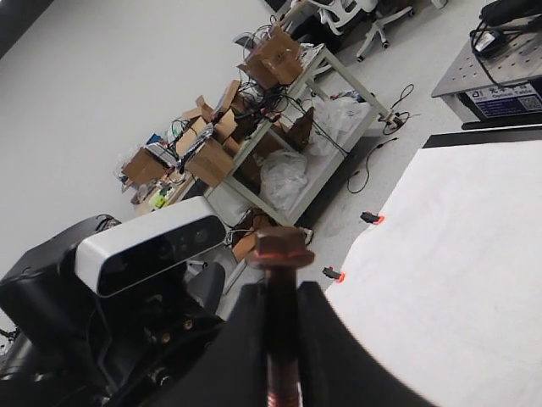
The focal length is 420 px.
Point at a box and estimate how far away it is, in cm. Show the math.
Location: (144, 169)
Opposite edges: (134, 182), (155, 158)
Span in the image = √((155 - 134)² + (182 - 158)²) = 32 px
Actual span ≈ 24.4 cm
Depth = focal length · actual span / span in the image = 420 · 24.4 / 32 = 320.2 cm
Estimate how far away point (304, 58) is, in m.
2.565
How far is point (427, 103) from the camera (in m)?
2.421
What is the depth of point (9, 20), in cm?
342.6
